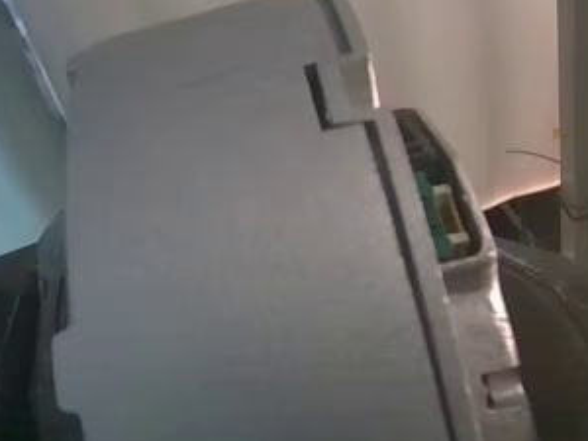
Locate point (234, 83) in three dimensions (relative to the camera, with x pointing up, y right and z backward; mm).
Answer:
(13, -6, -75)

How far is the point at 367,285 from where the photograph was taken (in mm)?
66

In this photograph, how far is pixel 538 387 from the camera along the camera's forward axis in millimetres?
78

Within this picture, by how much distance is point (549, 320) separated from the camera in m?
0.077

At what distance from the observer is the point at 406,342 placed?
0.211 feet

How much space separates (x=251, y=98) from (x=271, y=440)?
0.031 meters

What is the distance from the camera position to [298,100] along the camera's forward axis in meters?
0.073

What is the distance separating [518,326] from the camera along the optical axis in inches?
3.18

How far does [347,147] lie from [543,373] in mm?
29

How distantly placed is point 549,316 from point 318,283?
25mm

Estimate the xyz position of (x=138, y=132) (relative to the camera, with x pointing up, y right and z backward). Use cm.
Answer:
(0.8, -1.5, -7.3)

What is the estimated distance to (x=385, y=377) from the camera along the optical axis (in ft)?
0.210

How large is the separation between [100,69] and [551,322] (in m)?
0.051

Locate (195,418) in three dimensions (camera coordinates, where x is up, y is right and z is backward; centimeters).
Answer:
(-1.6, -0.8, -6.3)

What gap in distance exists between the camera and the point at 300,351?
0.064 m

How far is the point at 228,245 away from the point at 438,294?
1.8 centimetres

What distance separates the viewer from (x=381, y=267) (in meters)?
0.066

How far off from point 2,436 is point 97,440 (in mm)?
11
